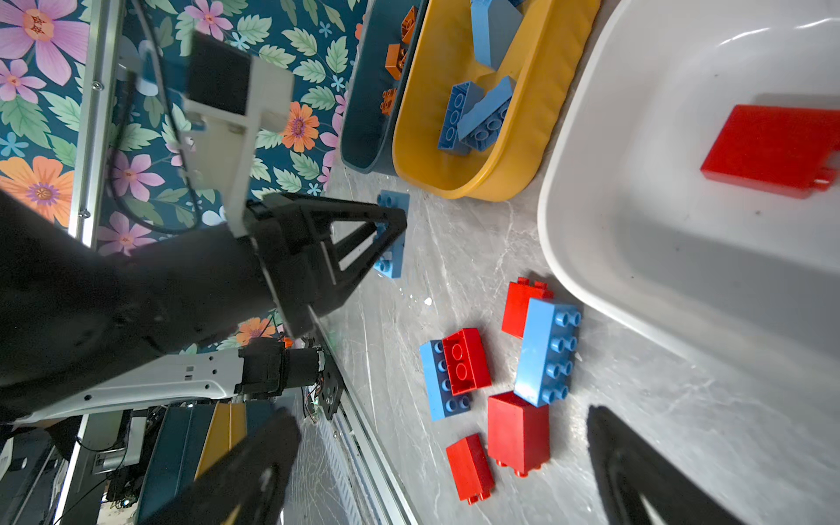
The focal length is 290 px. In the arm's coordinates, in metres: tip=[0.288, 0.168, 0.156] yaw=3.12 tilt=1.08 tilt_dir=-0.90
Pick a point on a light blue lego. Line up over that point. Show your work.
Light blue lego: at (549, 341)
Spot straight below the gripper: (614, 389)
Error right in the picture ≈ -0.024 m
Error up in the picture ≈ 0.026 m
Picture right, in the arm's axes = (cos(yaw), sin(yaw)) = (cos(3.12), sin(3.12)) = (-1.000, 0.022)
Picture up, in the arm's axes = (-sin(yaw), cos(yaw)) = (-0.022, -1.000)
Move = error right × picture right + error up × picture up = -0.024 × (-1.000, 0.022) + 0.026 × (-0.022, -1.000) = (0.023, -0.027) m
Goal = tip + move = (0.288, 0.168) + (0.023, -0.027) = (0.311, 0.141) m
Distance to move = √(0.023² + (-0.027)²) = 0.035 m
Lined up before moving (within 0.02 m)? 0.035 ≥ 0.02, so no
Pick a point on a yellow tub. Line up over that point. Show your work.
Yellow tub: at (491, 176)
Spot straight below the gripper: (614, 389)
Error right in the picture ≈ -0.040 m
Error up in the picture ≈ 0.135 m
Picture right, in the arm's axes = (cos(yaw), sin(yaw)) = (cos(3.12), sin(3.12)) = (-1.000, 0.022)
Picture up, in the arm's axes = (-sin(yaw), cos(yaw)) = (-0.022, -1.000)
Move = error right × picture right + error up × picture up = -0.040 × (-1.000, 0.022) + 0.135 × (-0.022, -1.000) = (0.037, -0.136) m
Goal = tip + move = (0.288, 0.168) + (0.037, -0.136) = (0.325, 0.032) m
Distance to move = √(0.037² + (-0.136)²) = 0.141 m
Lined up before moving (within 0.02 m)? 0.141 ≥ 0.02, so no
